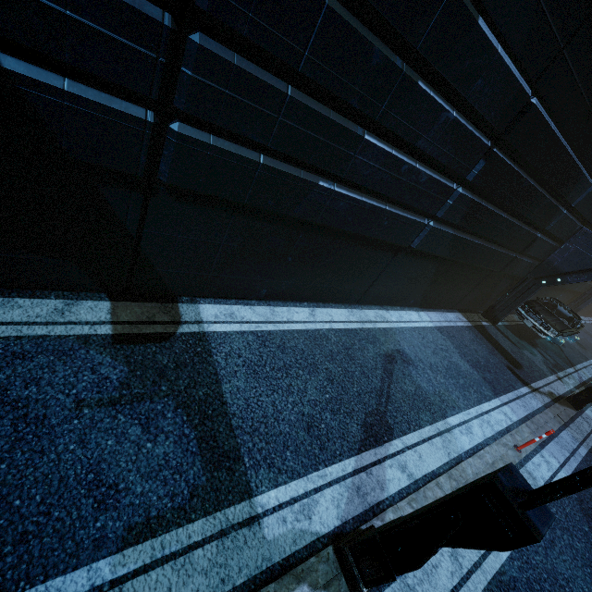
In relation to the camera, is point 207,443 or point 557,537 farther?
point 557,537

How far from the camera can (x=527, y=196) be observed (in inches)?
317

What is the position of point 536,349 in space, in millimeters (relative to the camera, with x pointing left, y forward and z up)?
(-11448, 14062, -2527)

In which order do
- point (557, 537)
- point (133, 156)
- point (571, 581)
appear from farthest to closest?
point (557, 537) → point (571, 581) → point (133, 156)

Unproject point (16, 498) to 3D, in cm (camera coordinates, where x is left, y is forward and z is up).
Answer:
(274, 290, -198)

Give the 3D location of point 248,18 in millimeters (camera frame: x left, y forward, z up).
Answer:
(504, 3131, 2940)

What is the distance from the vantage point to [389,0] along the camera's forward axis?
3.54m

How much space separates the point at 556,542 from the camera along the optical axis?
226 inches

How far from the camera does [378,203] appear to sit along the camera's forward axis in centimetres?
596

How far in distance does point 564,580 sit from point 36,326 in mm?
9569

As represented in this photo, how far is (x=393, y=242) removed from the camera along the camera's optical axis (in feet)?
23.2

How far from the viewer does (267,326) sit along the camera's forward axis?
640 centimetres

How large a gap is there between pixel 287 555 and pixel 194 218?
4.80 meters

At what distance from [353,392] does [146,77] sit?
19.6 ft

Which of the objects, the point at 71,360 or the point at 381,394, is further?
the point at 381,394

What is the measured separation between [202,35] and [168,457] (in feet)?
16.0

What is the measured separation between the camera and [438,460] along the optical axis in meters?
5.91

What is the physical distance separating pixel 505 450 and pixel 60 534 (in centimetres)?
853

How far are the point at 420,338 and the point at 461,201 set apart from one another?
4.27m

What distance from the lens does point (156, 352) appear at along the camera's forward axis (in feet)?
15.5

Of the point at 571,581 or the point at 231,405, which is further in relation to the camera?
the point at 571,581

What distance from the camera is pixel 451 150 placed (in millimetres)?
5688

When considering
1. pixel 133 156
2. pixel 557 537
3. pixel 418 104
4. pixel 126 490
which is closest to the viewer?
pixel 126 490
